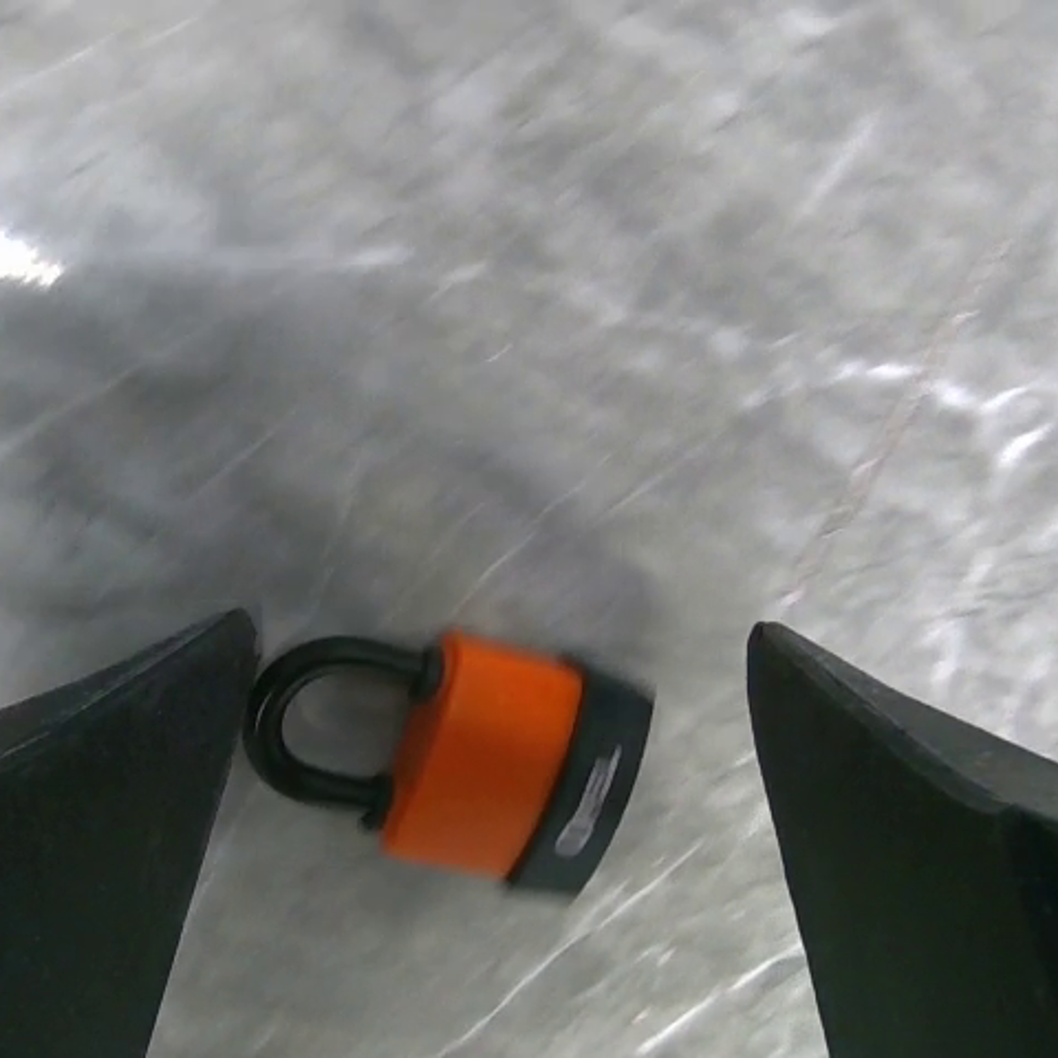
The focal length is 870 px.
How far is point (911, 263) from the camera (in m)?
0.201
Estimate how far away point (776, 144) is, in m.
0.179
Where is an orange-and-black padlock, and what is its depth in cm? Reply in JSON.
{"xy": [516, 765], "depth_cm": 15.6}
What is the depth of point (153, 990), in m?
0.114
